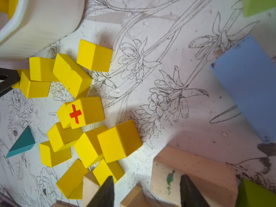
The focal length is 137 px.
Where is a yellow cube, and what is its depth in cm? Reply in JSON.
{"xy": [34, 88], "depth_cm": 21.5}
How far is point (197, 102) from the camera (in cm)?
12.0
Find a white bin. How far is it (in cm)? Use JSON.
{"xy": [43, 24], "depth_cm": 14.9}
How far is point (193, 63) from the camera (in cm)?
11.7
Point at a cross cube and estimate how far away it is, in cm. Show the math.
Position in the image: (82, 113)
Edge pixels: (82, 98), (88, 123)
Span in the image = √((88 − 82)² + (123 − 98)²) = 26 px
Actual span ≈ 2.8 cm
Distance = focal length × actual span / span in the image = 137 × 2.8 / 26 = 14.8 cm
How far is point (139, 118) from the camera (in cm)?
15.1
